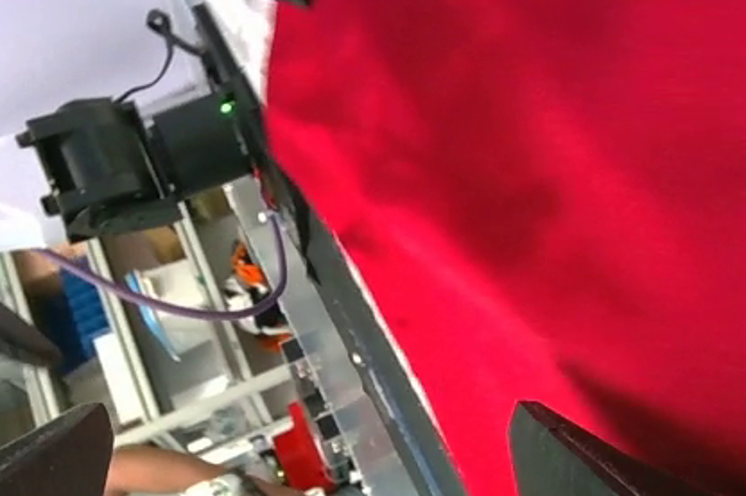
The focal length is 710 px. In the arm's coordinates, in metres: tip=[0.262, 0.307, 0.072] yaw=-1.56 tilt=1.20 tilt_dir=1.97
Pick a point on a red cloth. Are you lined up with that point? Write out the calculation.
Red cloth: pixel (592, 128)
Where the gripper would land if it went straight down: (548, 315)
Gap right in the picture ≈ -0.015 m (measured in the arm's xy plane; from this camera angle, the point appears right of the landing spot)
Gap up in the picture ≈ 0.049 m
Picture right, in the arm's axes = (cos(yaw), sin(yaw)) = (cos(-1.56), sin(-1.56)) = (0.011, -1.000)
Picture up, in the arm's axes = (-sin(yaw), cos(yaw)) = (1.000, 0.011)
Move = gap right × picture right + gap up × picture up = -0.015 × (0.011, -1.000) + 0.049 × (1.000, 0.011) = (0.049, 0.016) m
New position = tip + move = (0.262, 0.307) + (0.049, 0.016) = (0.311, 0.323) m
Distance to move = √(0.049² + 0.016²) = 0.052 m
Lined up (within 0.02 m)? 0.052 ≥ 0.02, so no
